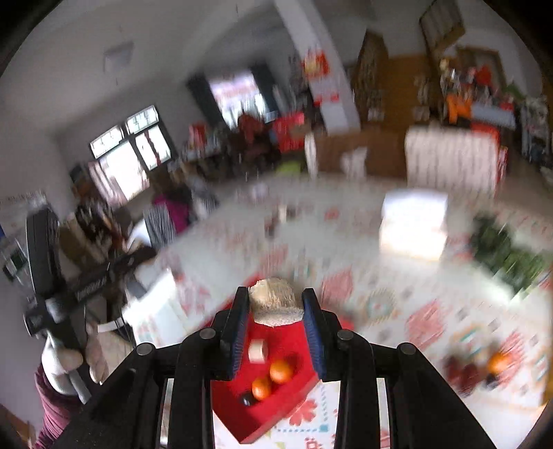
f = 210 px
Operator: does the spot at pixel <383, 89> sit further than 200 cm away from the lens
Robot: Yes.
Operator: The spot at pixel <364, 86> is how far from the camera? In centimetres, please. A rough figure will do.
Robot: Roughly 259 cm.
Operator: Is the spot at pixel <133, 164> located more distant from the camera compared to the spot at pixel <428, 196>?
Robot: Yes.
